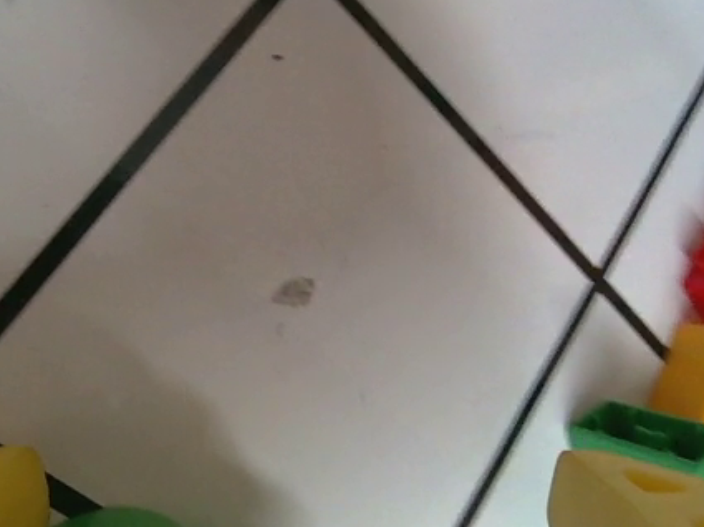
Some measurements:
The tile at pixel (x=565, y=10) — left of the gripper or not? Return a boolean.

false

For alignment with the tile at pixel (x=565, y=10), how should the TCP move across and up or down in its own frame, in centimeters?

6.2 to the right and 5.3 up

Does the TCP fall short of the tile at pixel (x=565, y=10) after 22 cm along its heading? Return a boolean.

false

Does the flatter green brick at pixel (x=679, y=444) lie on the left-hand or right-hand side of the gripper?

right

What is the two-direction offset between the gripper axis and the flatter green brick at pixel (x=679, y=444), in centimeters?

7.9 to the right and 2.5 down

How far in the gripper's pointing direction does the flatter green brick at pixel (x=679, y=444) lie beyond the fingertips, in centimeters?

3.3

